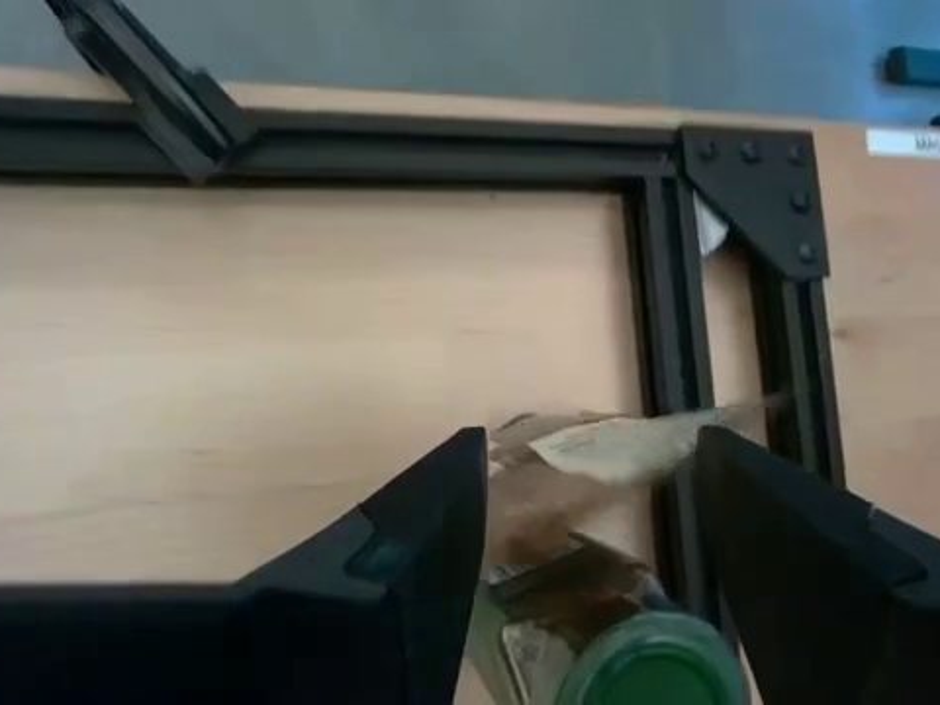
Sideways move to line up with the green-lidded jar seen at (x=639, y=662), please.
1 centimeter right

